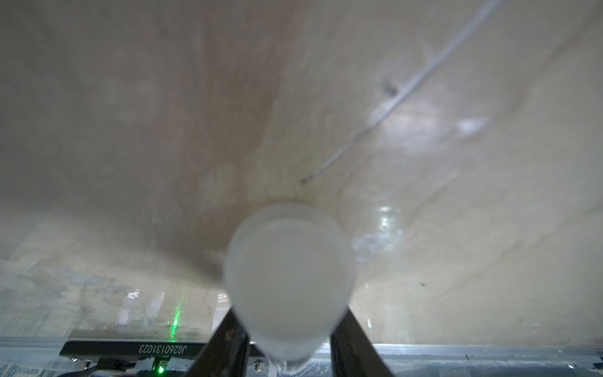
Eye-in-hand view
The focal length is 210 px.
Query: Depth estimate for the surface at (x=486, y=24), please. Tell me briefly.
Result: I'd say 2.6 centimetres.
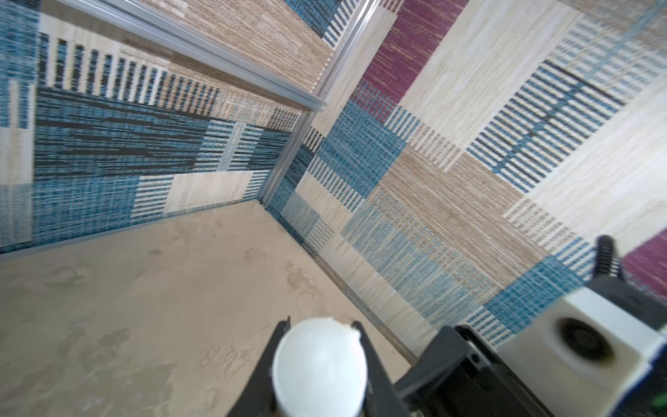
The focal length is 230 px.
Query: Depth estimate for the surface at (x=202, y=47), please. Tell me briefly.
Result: I'd say 35.2 centimetres.
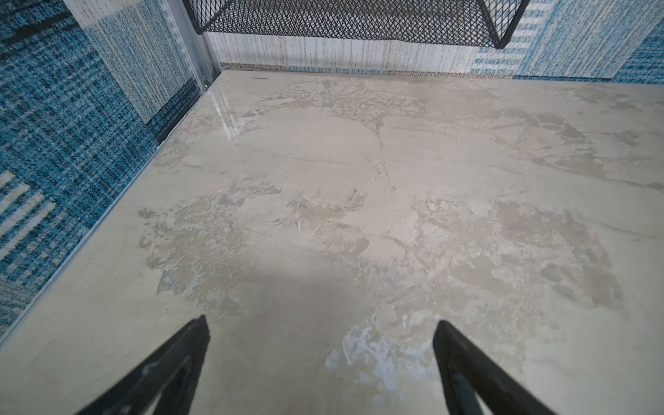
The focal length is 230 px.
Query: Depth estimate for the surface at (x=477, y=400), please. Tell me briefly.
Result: I'd say 8.5 centimetres.
